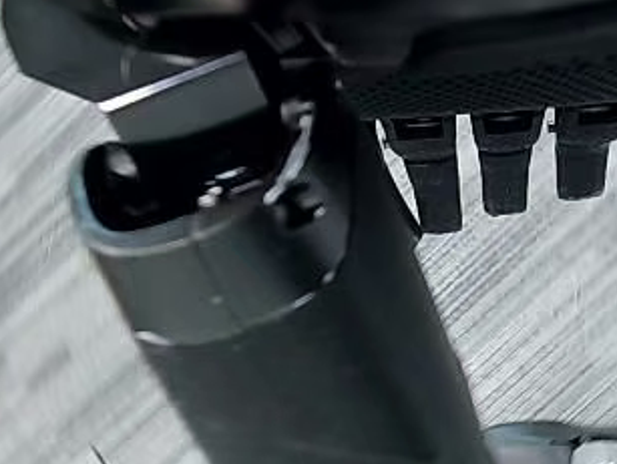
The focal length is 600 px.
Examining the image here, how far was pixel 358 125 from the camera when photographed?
0.253 ft

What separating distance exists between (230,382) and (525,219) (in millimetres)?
553

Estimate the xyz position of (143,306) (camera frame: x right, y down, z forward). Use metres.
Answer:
(-0.019, 0.009, 0.076)

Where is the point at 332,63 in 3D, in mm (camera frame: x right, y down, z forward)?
(3, -18, 67)

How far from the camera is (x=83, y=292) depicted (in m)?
0.744

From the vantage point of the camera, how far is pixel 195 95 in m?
0.069

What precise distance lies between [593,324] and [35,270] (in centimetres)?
62.3

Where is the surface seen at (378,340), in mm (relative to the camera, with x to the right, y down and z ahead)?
(9, 15, 81)

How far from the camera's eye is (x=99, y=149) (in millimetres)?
78

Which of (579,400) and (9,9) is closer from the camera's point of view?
(9,9)

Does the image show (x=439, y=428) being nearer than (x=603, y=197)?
Yes

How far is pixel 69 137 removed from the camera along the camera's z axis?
782 millimetres

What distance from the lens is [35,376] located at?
754mm

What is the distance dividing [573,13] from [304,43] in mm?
26

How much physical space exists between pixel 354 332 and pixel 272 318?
0.036ft

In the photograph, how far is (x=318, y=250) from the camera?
0.073 metres

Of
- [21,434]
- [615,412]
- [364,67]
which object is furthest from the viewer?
[21,434]

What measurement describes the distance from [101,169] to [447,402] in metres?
0.058

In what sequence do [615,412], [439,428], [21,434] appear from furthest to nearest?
[21,434] → [615,412] → [439,428]

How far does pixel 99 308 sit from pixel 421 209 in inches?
25.09

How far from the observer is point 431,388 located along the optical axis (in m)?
0.089

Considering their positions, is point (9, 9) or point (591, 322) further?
point (591, 322)

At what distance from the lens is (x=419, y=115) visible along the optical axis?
0.078m
